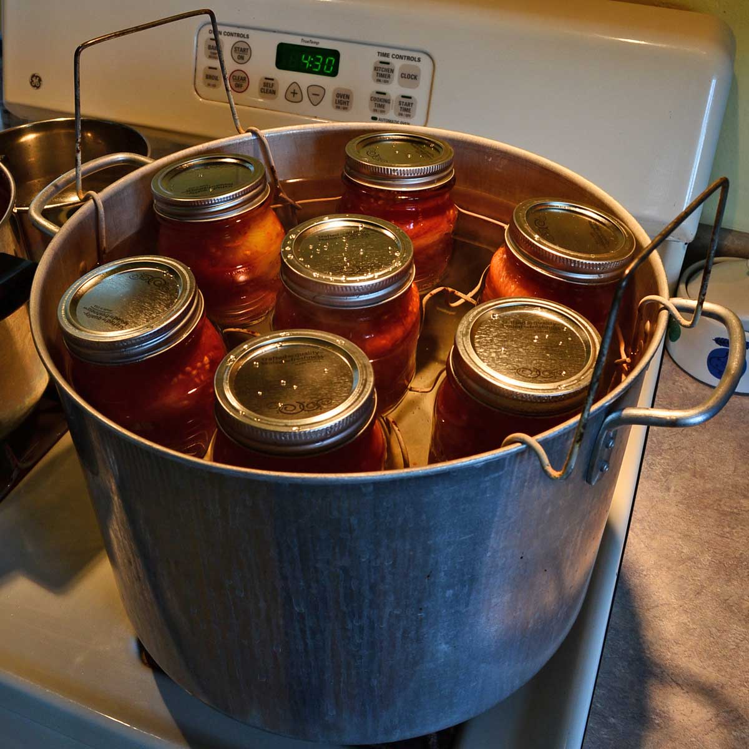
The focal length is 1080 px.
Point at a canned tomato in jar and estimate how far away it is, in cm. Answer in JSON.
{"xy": [355, 293], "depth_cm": 62.8}
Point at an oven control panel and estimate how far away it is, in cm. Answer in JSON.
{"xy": [314, 75], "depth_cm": 92.1}
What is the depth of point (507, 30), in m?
0.85
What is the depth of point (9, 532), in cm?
73.9
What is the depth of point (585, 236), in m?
0.67
